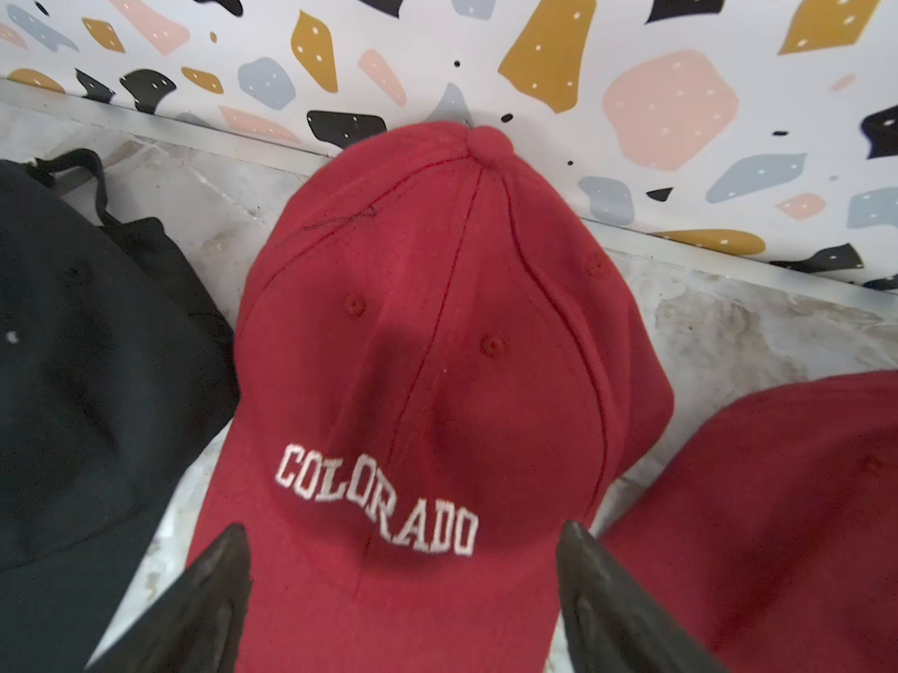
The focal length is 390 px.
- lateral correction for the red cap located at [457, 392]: Right.
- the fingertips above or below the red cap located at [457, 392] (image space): Below.
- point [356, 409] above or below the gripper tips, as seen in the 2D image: Above.
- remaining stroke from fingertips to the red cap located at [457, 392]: 4.1 cm.
